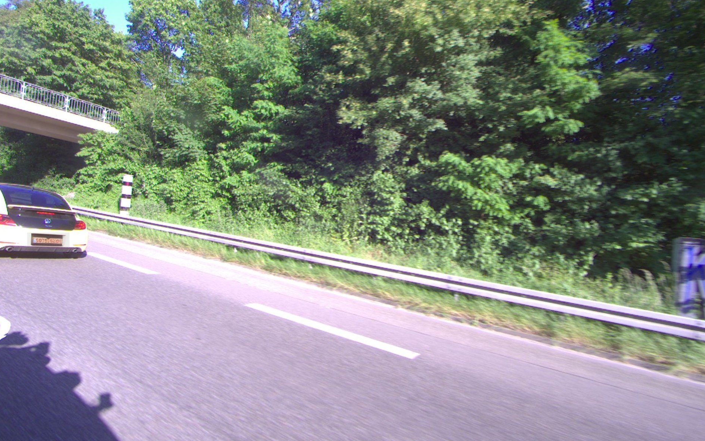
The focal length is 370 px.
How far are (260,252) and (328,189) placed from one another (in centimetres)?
369

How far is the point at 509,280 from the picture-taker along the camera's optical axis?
9.41 meters

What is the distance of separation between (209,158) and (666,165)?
17.8 m

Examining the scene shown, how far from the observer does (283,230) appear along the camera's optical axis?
46.4 feet

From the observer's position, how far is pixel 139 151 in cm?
2197

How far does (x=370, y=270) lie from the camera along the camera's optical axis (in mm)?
8840

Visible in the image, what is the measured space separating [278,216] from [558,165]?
11057 mm

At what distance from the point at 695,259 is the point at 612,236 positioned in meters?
1.81

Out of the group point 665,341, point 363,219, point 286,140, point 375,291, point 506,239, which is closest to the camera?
point 665,341

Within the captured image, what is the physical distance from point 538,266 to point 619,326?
3004mm

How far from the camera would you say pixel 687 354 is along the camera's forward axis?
5.71m

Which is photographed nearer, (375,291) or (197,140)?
(375,291)

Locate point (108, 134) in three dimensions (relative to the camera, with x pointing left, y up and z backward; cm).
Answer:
(1543, 520, -2330)

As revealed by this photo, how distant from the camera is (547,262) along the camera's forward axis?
31.9ft

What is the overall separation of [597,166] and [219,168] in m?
14.7

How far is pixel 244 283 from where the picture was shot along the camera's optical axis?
8315 millimetres

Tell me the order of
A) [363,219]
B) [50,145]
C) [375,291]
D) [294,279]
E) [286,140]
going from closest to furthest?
[375,291] → [294,279] → [363,219] → [286,140] → [50,145]

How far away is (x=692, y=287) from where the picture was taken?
7.47 m

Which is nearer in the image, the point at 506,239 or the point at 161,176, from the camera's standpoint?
the point at 506,239

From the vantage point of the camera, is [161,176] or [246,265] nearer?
[246,265]

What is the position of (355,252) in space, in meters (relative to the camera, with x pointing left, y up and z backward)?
(-0.11, -1.00, -11.82)

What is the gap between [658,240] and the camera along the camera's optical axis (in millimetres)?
8279

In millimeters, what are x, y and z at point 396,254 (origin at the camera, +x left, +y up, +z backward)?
(-1437, -1070, -11876)
